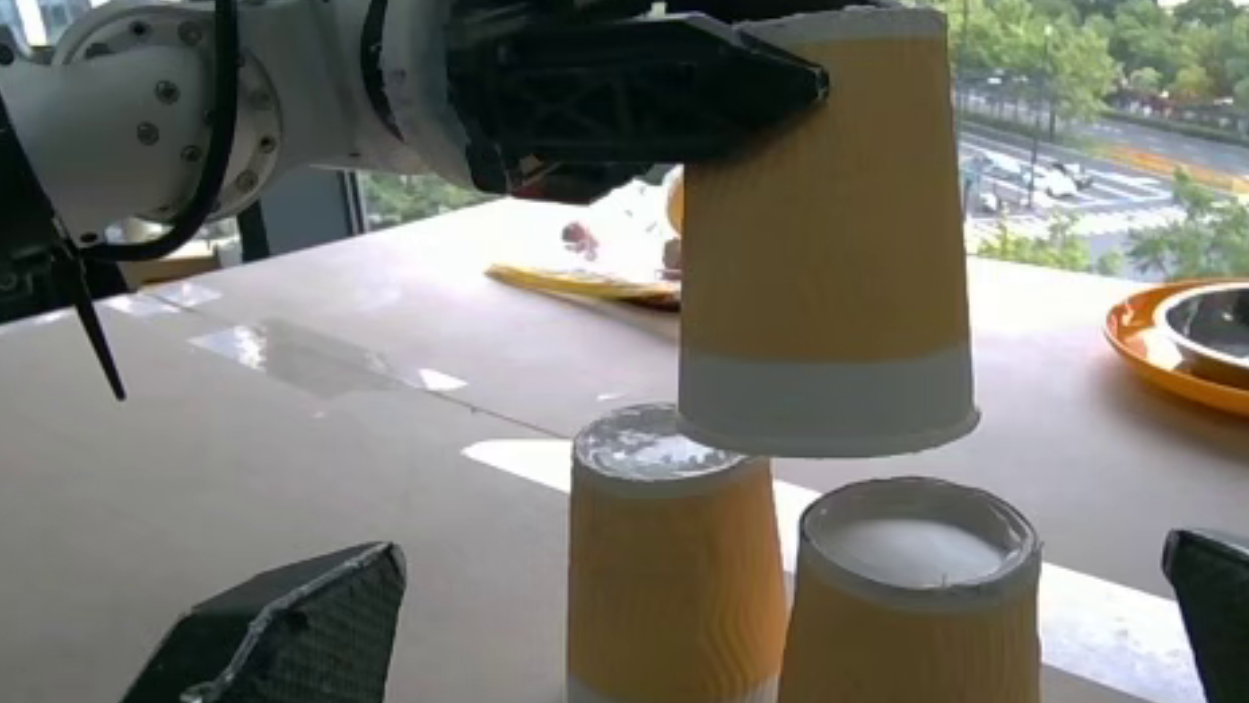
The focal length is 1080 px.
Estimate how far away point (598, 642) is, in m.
0.295
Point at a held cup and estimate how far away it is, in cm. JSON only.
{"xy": [819, 214], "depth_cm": 22.0}
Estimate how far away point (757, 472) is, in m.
0.282
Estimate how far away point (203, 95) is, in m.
0.282
